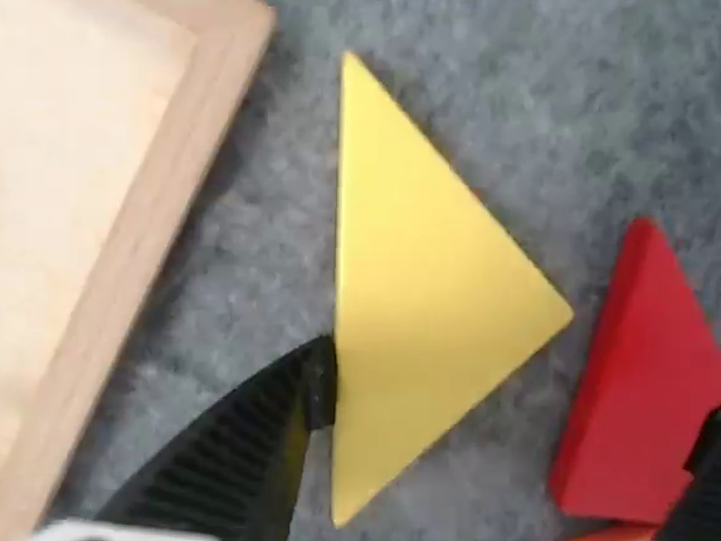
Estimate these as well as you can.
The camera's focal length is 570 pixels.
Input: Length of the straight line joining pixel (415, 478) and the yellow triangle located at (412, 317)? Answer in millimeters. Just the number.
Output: 45
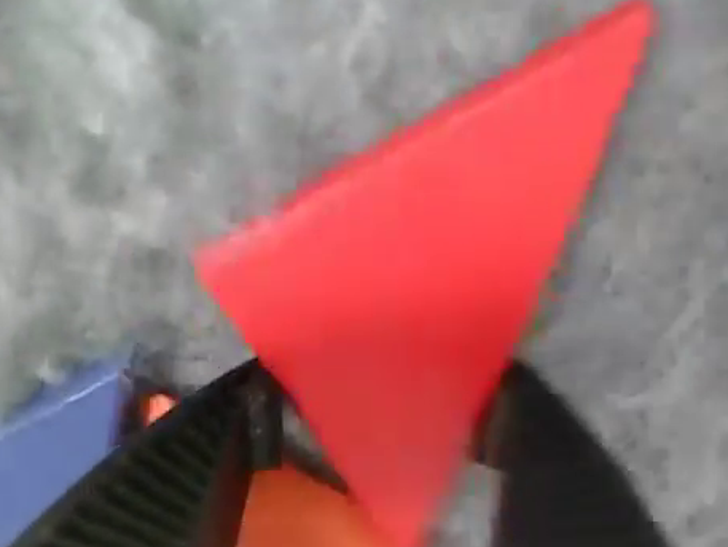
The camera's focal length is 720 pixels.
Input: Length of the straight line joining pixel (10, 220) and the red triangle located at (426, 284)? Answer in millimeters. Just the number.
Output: 62
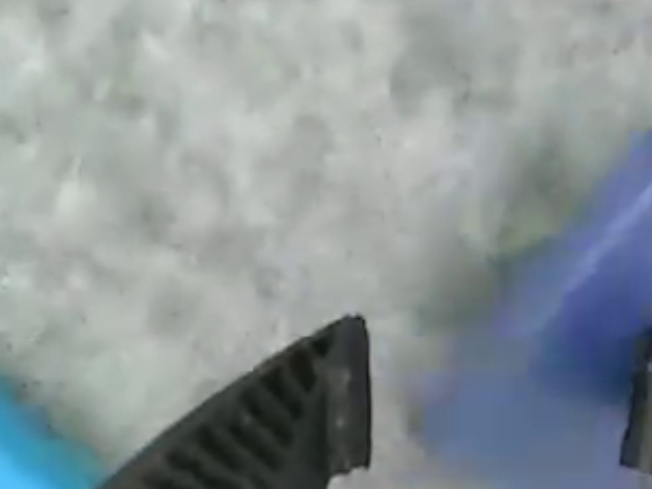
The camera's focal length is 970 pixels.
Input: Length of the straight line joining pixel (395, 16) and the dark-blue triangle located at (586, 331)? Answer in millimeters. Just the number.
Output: 45
